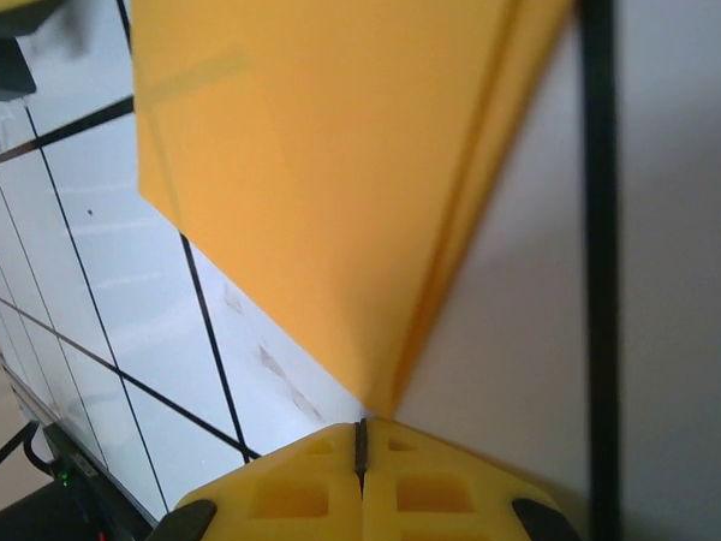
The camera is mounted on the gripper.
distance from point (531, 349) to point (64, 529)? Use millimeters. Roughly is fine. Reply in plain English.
approx 367 millimetres
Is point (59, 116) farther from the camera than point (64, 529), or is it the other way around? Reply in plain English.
I think point (64, 529).
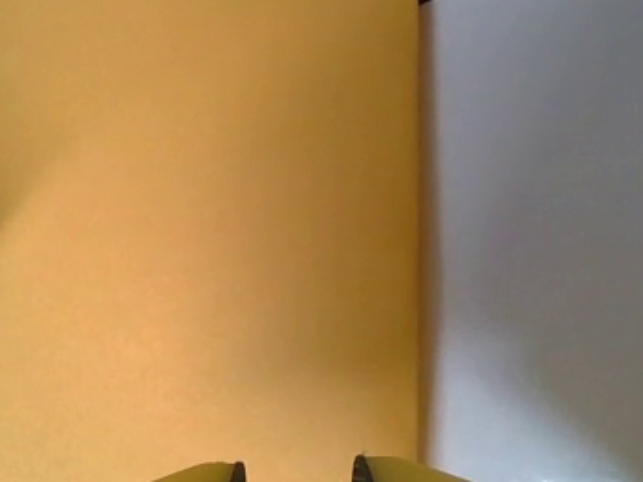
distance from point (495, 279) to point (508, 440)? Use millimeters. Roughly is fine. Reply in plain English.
approx 24 millimetres
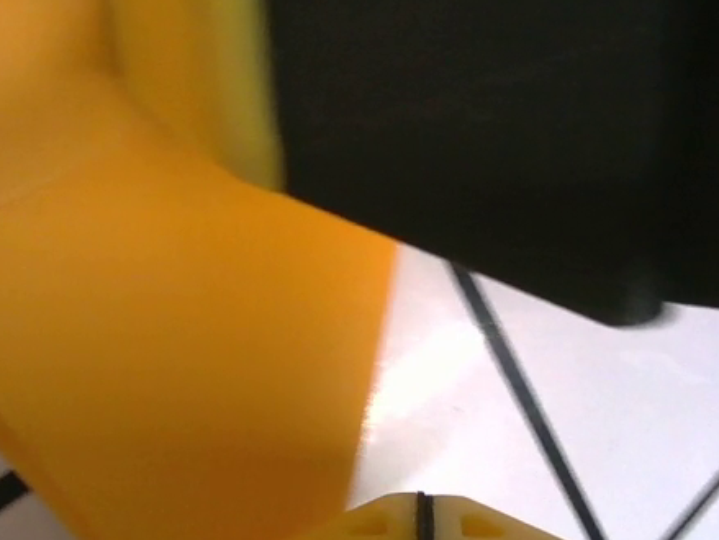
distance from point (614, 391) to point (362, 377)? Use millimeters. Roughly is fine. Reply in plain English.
approx 59 millimetres
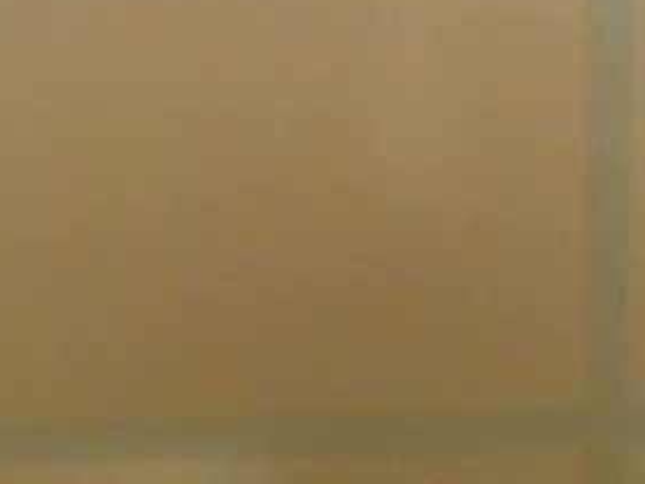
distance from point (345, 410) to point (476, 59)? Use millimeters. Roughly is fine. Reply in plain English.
approx 35 millimetres
